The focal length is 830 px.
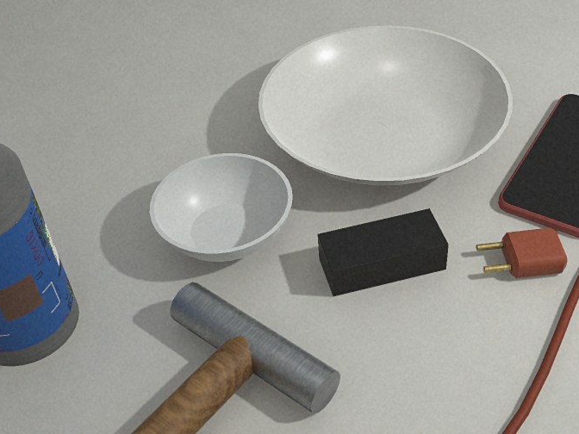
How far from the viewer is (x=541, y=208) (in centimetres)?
55.6

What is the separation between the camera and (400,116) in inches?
25.25

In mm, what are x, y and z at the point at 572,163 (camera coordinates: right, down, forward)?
(202, -38, 585)

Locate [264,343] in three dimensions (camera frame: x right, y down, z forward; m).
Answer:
(-0.014, 0.072, 0.472)

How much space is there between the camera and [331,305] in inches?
20.51

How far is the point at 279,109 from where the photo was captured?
0.628 meters

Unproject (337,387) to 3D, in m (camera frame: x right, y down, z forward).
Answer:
(0.027, 0.098, 0.472)

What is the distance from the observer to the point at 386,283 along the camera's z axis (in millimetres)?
529

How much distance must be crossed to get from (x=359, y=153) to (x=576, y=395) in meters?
0.238

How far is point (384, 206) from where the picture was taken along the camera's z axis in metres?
0.579

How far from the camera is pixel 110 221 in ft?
1.928

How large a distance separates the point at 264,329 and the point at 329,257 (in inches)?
2.63

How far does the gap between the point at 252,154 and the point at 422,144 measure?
0.128 metres

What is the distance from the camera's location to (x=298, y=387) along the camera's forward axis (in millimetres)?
455

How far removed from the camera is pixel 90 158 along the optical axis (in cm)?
63.8

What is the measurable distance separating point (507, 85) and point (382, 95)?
103 mm
